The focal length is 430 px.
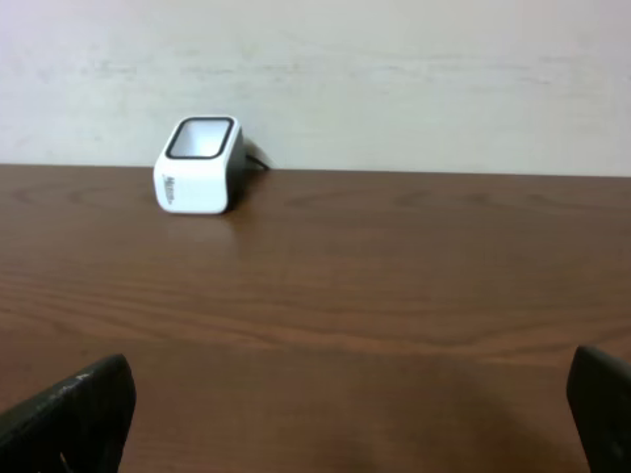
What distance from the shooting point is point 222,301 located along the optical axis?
1.247 feet

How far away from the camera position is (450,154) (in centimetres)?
55.2

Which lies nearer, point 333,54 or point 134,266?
point 134,266

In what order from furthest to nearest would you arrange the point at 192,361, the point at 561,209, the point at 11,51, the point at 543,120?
the point at 11,51, the point at 543,120, the point at 561,209, the point at 192,361

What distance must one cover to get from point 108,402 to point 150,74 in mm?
580

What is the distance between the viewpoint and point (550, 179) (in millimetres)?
529

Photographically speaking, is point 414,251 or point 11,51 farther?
point 11,51

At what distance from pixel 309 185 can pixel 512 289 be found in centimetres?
29.1

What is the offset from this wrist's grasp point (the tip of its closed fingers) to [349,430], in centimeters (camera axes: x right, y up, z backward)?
(1.5, -8.5, -16.8)

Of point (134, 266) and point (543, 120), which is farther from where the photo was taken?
point (543, 120)

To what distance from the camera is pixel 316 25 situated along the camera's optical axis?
0.50m

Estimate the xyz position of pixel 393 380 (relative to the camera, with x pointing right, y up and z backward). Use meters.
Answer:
(0.054, -0.099, -0.291)

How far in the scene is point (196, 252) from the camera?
1.473 feet

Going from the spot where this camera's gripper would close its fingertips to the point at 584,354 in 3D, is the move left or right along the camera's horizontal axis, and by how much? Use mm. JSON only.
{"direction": "right", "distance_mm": 49}

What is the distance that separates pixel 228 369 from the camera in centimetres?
31.4

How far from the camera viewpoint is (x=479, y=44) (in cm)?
47.8

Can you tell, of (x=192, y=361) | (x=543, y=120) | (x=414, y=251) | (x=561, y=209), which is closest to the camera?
(x=192, y=361)

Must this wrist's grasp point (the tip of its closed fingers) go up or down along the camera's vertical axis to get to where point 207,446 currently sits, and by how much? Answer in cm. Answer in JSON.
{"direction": "down", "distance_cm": 9.3}

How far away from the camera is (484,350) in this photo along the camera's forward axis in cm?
30.5

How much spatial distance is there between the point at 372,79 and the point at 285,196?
18.1 cm

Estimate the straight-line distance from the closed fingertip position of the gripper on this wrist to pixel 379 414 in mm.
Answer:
194

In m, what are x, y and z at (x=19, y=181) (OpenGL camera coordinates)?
(-0.429, 0.079, -0.643)

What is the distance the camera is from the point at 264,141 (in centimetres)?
59.4

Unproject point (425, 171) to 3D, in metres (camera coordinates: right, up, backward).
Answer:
(0.150, 0.088, -0.572)

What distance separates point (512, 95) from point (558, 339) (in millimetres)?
320

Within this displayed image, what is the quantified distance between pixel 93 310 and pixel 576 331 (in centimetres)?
39.7

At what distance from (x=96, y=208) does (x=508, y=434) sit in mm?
516
